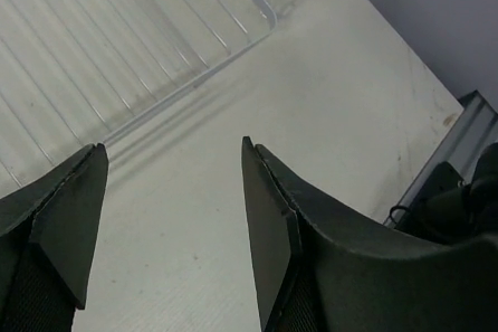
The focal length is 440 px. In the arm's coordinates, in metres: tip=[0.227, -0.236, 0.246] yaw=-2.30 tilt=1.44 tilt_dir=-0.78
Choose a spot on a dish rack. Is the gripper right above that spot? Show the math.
Dish rack: pixel (17, 21)
Going straight down, the gripper lands at: (59, 294)
Error right in the image ≈ -0.081 m
Error up in the image ≈ 0.235 m
Image right, in the arm's axes = (cos(yaw), sin(yaw)) = (cos(-2.30), sin(-2.30)) = (-0.666, -0.746)
Image up, in the arm's axes = (-sin(yaw), cos(yaw)) = (0.746, -0.666)
Move = error right * image right + error up * image up = -0.081 * (-0.666, -0.746) + 0.235 * (0.746, -0.666) = (0.229, -0.096) m
Goal = tip + move = (0.227, -0.236) + (0.229, -0.096) = (0.456, -0.332) m
Distance to move = sqrt(0.229^2 + (-0.096)^2) = 0.248 m
Lined up (within 0.02 m)? 0.248 >= 0.02, so no
